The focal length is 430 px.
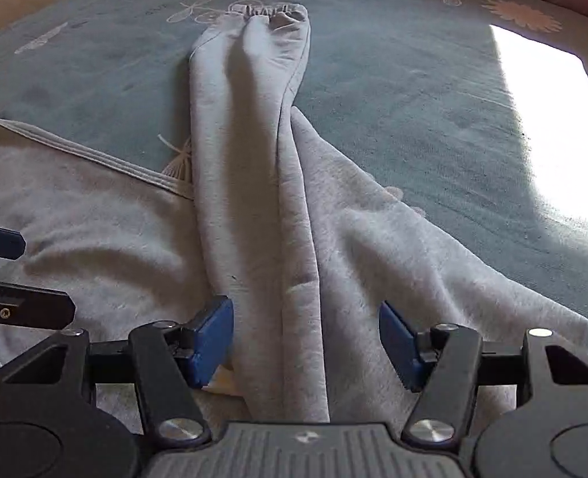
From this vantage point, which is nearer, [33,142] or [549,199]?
[549,199]

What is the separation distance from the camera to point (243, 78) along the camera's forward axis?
40.2 centimetres

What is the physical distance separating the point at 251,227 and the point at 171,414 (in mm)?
213

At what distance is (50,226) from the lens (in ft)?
1.011

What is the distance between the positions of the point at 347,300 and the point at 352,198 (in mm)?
79

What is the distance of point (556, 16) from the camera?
602mm

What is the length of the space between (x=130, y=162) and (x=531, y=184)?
0.342m

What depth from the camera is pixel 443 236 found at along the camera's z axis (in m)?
0.253

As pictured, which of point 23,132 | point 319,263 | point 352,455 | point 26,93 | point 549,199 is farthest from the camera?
point 26,93

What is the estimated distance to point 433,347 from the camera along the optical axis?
9.4 centimetres

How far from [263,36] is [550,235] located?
1.353ft

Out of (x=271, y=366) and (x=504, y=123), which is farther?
(x=504, y=123)

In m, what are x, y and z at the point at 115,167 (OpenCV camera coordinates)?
(-0.158, -0.061, 0.350)

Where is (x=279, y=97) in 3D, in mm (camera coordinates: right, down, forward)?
(-14, -125, 362)

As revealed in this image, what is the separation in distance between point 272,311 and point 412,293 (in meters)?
0.076

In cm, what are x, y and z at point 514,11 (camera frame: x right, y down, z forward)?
(39.4, -40.2, 60.5)

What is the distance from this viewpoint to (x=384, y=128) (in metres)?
0.373

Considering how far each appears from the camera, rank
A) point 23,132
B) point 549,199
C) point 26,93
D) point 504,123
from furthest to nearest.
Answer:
point 26,93
point 23,132
point 504,123
point 549,199

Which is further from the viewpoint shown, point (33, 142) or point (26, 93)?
point (26, 93)

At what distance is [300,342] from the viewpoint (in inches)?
8.10

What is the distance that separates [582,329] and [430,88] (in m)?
0.323

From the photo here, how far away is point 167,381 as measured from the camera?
0.074m

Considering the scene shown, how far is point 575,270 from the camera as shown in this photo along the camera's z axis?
9.61 inches
